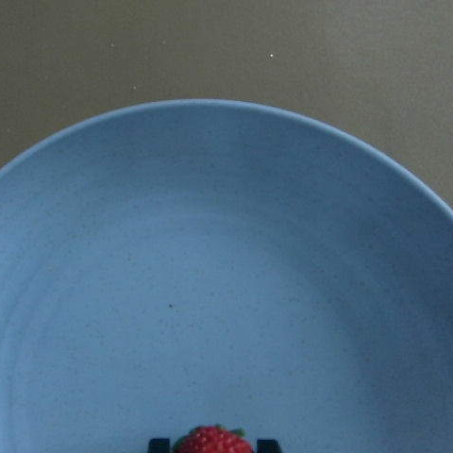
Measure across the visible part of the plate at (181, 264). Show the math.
Physical size: about 12.4 cm
Edges: (176, 101), (176, 435)
Apparent size = 435 - 101 = 334 px
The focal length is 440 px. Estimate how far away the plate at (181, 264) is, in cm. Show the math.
Distance from the camera = focal length * physical size / apparent size = 440 * 12.4 / 334 = 16.3 cm
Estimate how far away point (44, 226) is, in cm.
17.2
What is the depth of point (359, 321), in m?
0.16
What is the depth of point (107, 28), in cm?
19.8
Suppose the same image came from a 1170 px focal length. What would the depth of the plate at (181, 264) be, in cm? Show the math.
Distance from the camera = focal length * physical size / apparent size = 1170 * 12.4 / 334 = 43.4 cm
